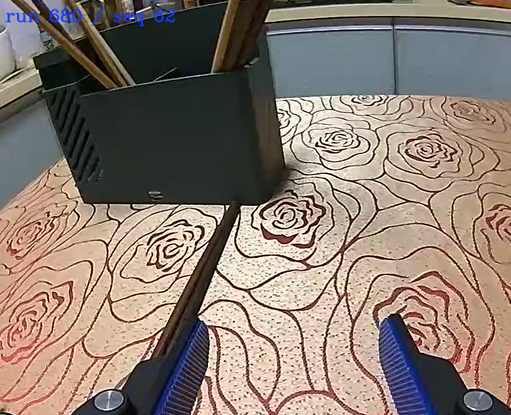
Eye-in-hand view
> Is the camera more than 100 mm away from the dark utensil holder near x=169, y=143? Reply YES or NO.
YES
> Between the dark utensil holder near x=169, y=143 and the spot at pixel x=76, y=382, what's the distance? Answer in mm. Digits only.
200
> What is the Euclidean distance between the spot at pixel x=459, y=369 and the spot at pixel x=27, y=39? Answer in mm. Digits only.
1482
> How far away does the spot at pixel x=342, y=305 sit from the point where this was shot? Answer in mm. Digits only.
219
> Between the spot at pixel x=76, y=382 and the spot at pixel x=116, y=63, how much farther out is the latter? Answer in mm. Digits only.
128
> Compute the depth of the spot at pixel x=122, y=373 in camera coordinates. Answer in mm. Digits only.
200
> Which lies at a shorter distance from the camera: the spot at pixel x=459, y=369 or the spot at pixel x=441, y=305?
spot at pixel x=459, y=369
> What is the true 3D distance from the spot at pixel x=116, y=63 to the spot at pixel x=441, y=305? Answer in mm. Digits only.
322
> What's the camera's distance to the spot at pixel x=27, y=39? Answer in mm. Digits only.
1123
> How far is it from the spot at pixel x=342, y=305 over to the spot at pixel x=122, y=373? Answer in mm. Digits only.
133
